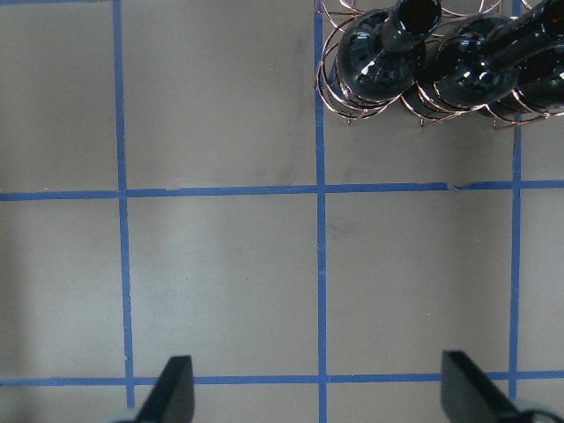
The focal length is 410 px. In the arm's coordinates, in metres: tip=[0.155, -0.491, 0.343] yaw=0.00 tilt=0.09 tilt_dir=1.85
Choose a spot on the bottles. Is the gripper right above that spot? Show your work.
Bottles: pixel (380, 61)
Spot straight below the gripper: (302, 256)
Offset right in the picture ≈ 0.059 m
Offset up in the picture ≈ 0.170 m
Picture right, in the arm's axes = (cos(yaw), sin(yaw)) = (cos(0.00), sin(0.00)) = (1.000, 0.000)
Picture up, in the arm's axes = (-sin(yaw), cos(yaw)) = (0.000, 1.000)
Move = offset right × picture right + offset up × picture up = 0.059 × (1.000, 0.000) + 0.170 × (0.000, 1.000) = (0.059, 0.170) m
Target = tip + move = (0.155, -0.491) + (0.059, 0.170) = (0.214, -0.321) m
Distance to move = √(0.059² + 0.170²) = 0.180 m
Lined up (within 0.02 m)? 0.180 ≥ 0.02, so no
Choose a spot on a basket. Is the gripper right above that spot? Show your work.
Basket: pixel (330, 87)
Spot straight below the gripper: (302, 256)
Offset right in the picture ≈ 0.031 m
Offset up in the picture ≈ 0.181 m
Picture right, in the arm's axes = (cos(yaw), sin(yaw)) = (cos(0.00), sin(0.00)) = (1.000, 0.000)
Picture up, in the arm's axes = (-sin(yaw), cos(yaw)) = (0.000, 1.000)
Move = offset right × picture right + offset up × picture up = 0.031 × (1.000, 0.000) + 0.181 × (0.000, 1.000) = (0.031, 0.181) m
Target = tip + move = (0.155, -0.491) + (0.031, 0.181) = (0.186, -0.310) m
Distance to move = √(0.031² + 0.181²) = 0.184 m
Lined up (within 0.02 m)? 0.184 ≥ 0.02, so no
